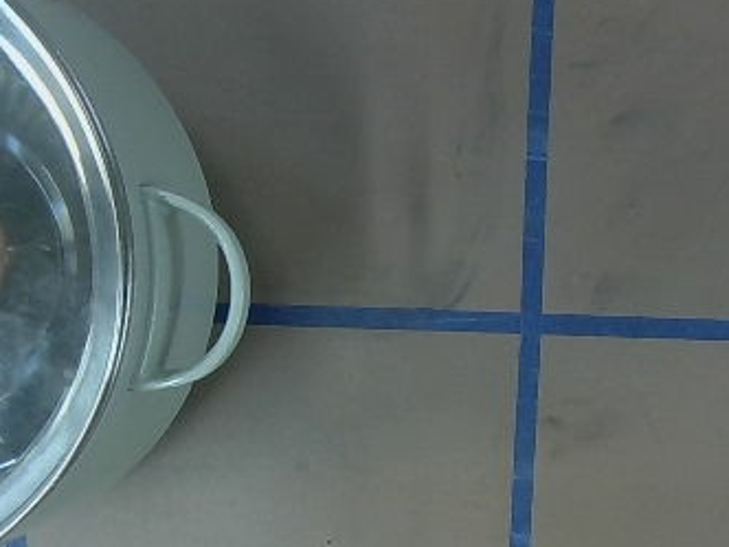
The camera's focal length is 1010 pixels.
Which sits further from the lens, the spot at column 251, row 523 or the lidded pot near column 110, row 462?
The spot at column 251, row 523, by depth.
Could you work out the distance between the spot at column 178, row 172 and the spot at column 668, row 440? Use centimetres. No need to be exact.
approx 25cm
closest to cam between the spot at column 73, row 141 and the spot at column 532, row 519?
The spot at column 73, row 141 is nearer.
